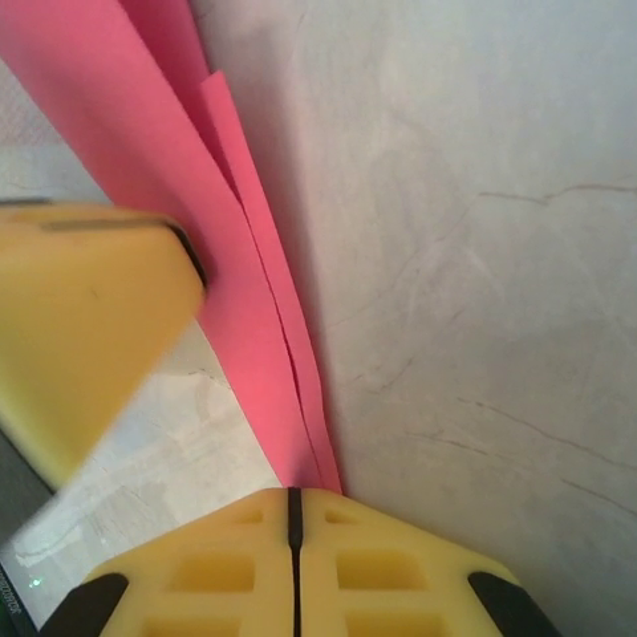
**am i left of the paper at column 116, row 72**
no

**If I want the jaws centered on the paper at column 116, row 72 vertically in the wrist view, how far up or down do I go in cm? Positive means up.**
+7

**Tell me the along-axis distance from the gripper's tips to the paper at column 116, row 72. I need it in cm.**
3

